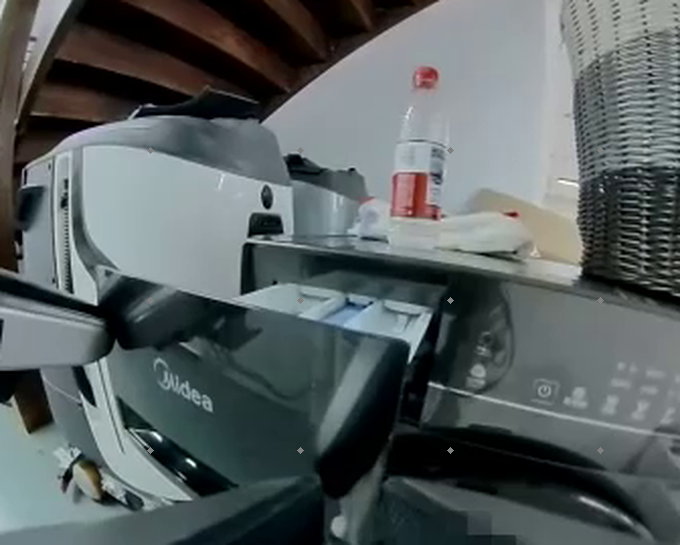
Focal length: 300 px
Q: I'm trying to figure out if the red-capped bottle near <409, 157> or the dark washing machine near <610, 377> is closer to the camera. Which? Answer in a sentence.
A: Of the red-capped bottle near <409, 157> and the dark washing machine near <610, 377>, nearest the camera position is the dark washing machine.
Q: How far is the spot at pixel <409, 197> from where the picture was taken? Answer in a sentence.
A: The spot at pixel <409, 197> is at a depth of 35 centimeters.
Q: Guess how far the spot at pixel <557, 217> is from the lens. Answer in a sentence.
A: The depth at the spot at pixel <557, 217> is 134 centimeters.
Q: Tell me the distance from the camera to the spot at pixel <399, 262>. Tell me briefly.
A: The depth of the spot at pixel <399, 262> is 24 centimeters.
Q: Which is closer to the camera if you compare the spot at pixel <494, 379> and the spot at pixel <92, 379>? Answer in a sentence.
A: Of the spot at pixel <494, 379> and the spot at pixel <92, 379>, the one in front from the camera's view is the spot at pixel <494, 379>.
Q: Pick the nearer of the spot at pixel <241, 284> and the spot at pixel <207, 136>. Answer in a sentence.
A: Of the two, the spot at pixel <241, 284> and the spot at pixel <207, 136>, the one nearest the camera is the spot at pixel <241, 284>.
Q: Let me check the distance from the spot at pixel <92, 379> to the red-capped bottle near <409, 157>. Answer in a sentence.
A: The distance from the spot at pixel <92, 379> to the red-capped bottle near <409, 157> is 74 centimeters.
